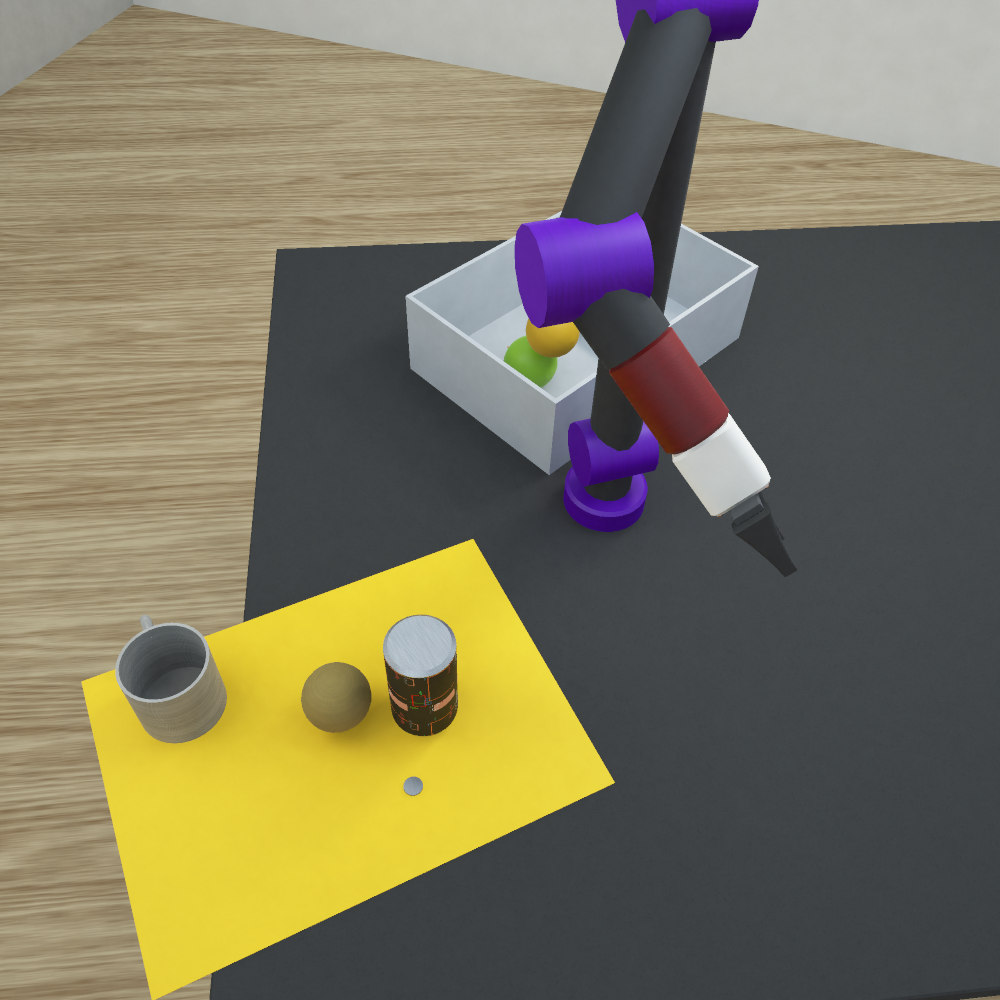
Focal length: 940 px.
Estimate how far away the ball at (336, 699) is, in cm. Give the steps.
Actual size ≈ 6.5 cm
Edges: (336, 662), (336, 732)
Size in pixels = 732 − 662 = 70 px
Distance from the camera = focal length × actual size ÷ size in pixels = 940 × 6.5 ÷ 70 = 87.3 cm
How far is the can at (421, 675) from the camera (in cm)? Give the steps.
Actual size ≈ 6.2 cm
Edges: (387, 676), (456, 674)
Size in pixels = √((456 − 387)² + (676 − 674)²) = 69 px
Distance from the camera = focal length × actual size ÷ size in pixels = 940 × 6.2 ÷ 69 = 84.5 cm
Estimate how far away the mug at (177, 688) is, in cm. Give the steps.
Actual size ≈ 12.1 cm
Edges: (141, 625), (203, 734)
Size in pixels = √((203 − 141)² + (734 − 625)²) = 125 px
Distance from the camera = focal length × actual size ÷ size in pixels = 940 × 12.1 ÷ 125 = 91.0 cm
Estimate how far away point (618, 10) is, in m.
0.703
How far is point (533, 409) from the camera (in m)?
1.090
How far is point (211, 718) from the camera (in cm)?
90.8
